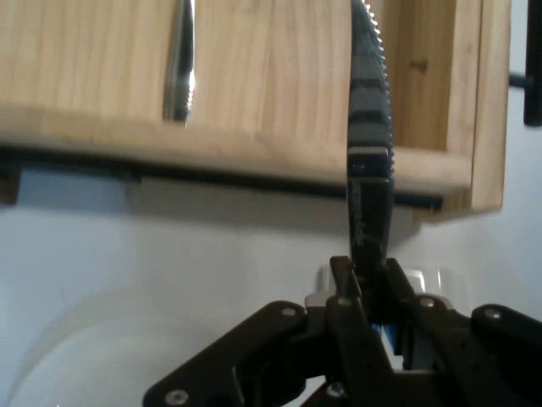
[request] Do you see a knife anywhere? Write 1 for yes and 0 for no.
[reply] 1
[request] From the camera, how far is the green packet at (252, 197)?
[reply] I can't see the green packet here.
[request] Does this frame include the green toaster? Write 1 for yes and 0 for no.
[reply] 0
